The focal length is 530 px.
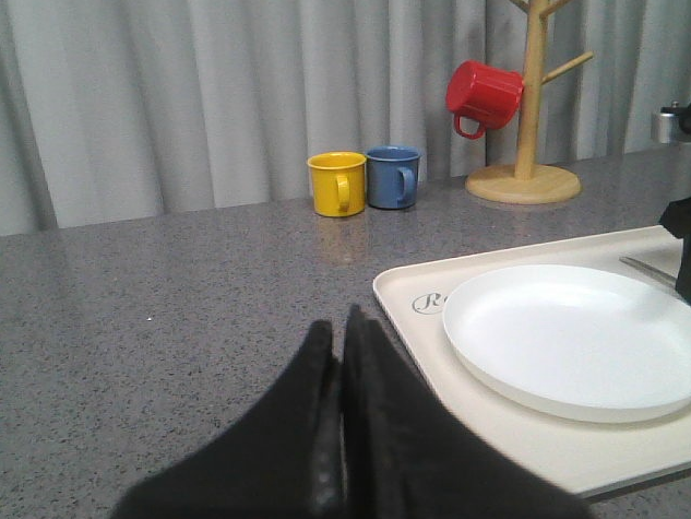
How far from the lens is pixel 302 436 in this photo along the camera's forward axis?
0.238ft

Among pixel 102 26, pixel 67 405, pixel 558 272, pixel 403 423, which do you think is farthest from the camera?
pixel 102 26

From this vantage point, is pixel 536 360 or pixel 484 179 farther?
pixel 484 179

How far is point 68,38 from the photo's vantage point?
24.37 inches

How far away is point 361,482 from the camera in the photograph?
0.082 meters

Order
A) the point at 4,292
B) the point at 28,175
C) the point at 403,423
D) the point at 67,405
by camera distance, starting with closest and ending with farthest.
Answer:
the point at 403,423
the point at 67,405
the point at 4,292
the point at 28,175

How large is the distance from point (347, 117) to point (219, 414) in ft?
1.614

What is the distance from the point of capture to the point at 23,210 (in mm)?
685

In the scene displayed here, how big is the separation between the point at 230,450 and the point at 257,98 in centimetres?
68.9

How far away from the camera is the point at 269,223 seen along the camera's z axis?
683 millimetres

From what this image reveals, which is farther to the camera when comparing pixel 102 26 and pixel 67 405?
pixel 102 26

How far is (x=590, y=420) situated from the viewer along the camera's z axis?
0.329 m

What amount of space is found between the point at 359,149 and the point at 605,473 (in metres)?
0.559

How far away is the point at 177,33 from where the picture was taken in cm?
65.6

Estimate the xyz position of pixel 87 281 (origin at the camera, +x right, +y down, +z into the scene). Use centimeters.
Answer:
(-26.7, 2.2, 56.1)

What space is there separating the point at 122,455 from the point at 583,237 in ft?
1.505

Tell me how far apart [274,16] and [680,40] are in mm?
622

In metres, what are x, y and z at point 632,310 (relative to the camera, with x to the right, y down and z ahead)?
(0.228, 0.041, 0.431)

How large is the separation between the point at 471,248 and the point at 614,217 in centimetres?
19.2

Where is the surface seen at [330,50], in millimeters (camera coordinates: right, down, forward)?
(-20, -277, 702)

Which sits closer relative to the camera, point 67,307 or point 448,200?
point 67,307

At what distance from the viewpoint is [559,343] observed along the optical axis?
405 mm

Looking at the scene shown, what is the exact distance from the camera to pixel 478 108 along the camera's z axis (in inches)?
25.82
